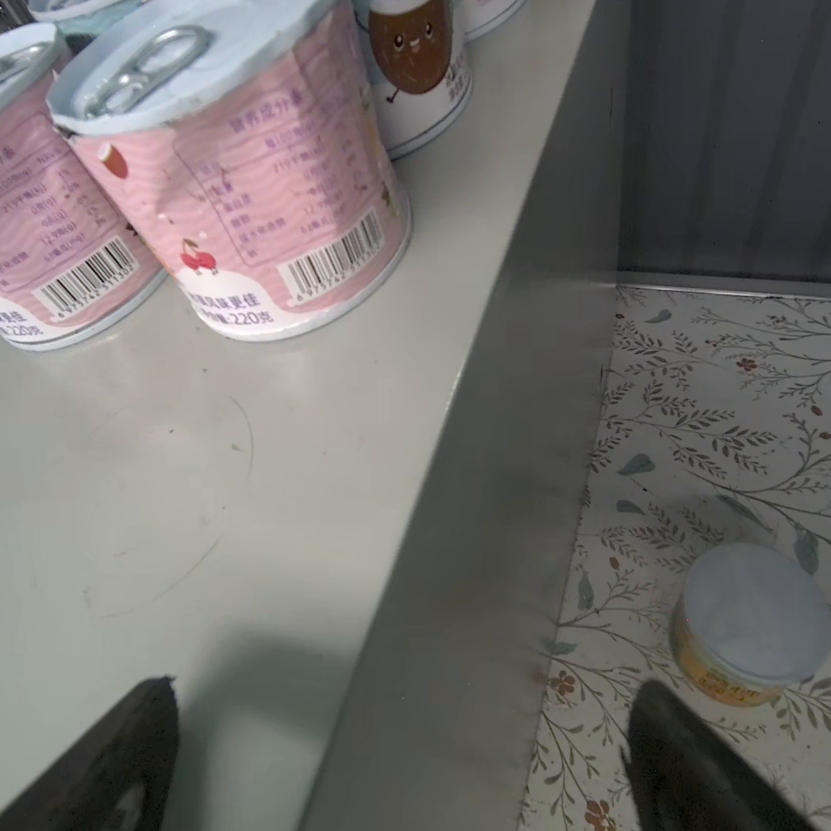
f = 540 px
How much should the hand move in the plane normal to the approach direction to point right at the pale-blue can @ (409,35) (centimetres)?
right: 0.5 centimetres, up: 10.9 centimetres
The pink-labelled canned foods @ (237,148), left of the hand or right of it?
left
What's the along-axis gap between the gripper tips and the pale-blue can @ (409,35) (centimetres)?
13.3 centimetres
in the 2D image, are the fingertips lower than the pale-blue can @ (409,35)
yes
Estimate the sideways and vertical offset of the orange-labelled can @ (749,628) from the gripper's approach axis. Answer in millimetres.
right: 204 millimetres, down: 159 millimetres
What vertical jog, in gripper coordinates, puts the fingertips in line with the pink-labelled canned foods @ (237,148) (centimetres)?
up: 8.2 centimetres
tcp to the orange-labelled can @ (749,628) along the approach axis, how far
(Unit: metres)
0.158 metres
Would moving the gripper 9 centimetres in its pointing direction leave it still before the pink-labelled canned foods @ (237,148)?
no
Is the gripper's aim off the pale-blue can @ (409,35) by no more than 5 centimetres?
no
